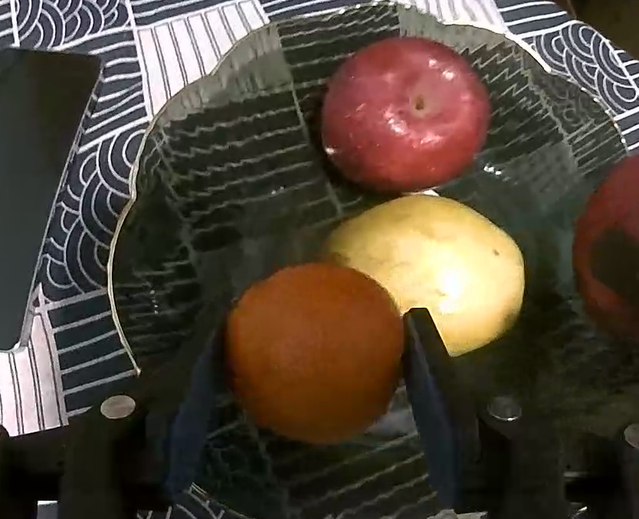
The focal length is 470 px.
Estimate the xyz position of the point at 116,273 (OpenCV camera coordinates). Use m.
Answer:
(-0.067, 0.006, 0.146)

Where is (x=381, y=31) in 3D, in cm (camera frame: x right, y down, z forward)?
(3.4, -11.9, 22.5)

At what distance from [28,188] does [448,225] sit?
0.18 meters

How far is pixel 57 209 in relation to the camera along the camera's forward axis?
19.1 centimetres

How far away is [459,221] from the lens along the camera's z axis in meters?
0.16

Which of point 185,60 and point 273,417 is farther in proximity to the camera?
point 185,60

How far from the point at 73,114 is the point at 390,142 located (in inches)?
6.09

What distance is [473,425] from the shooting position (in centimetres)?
7.5

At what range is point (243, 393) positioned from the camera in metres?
0.10

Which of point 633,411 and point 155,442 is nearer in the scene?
point 155,442

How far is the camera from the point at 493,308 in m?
0.16

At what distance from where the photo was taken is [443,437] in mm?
77

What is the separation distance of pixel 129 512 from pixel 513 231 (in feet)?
0.72

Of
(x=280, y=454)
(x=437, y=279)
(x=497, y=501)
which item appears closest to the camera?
(x=497, y=501)

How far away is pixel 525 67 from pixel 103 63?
0.739ft

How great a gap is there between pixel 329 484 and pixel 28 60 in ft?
0.85

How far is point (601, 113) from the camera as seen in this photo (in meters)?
0.20

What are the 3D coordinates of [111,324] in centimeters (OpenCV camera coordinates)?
(-8.7, 3.0, 18.4)

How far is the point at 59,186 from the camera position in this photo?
0.19 m

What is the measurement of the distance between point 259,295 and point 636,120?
27.4 centimetres

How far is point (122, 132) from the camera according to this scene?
0.21 metres

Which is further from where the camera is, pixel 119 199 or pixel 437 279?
pixel 119 199

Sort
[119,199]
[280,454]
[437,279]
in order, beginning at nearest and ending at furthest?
[437,279] < [280,454] < [119,199]
